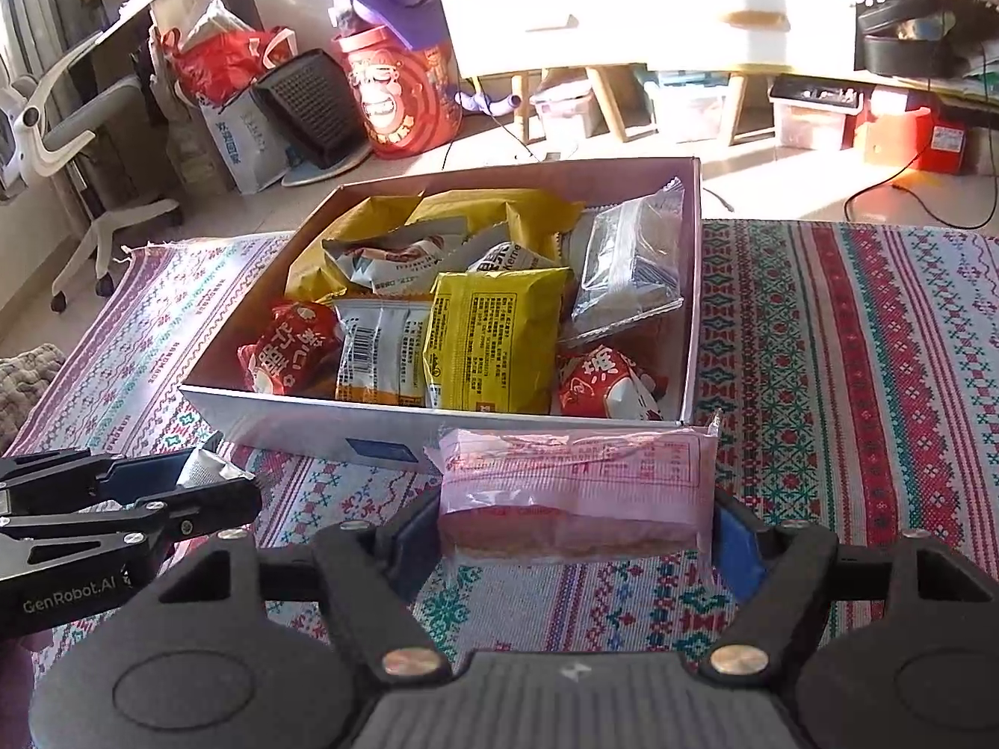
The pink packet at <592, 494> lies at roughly 12 centimeters from the camera.
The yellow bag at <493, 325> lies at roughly 21 centimeters from the camera.
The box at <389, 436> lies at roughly 21 centimeters from the camera.
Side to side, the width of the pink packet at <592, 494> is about 3 centimeters.
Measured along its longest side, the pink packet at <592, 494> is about 6 centimeters.
